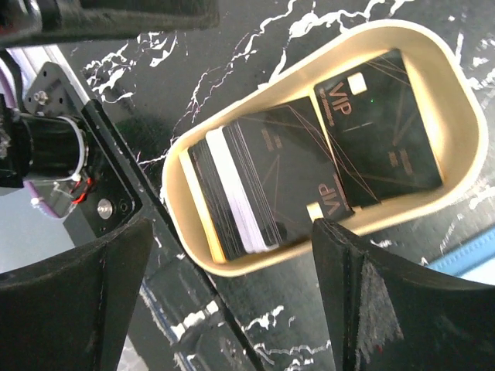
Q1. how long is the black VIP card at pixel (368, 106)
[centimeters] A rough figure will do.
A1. About 8 centimeters.

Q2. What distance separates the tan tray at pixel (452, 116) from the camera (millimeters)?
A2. About 162 millimeters.

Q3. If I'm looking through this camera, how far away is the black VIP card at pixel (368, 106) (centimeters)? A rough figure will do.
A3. About 18 centimeters.

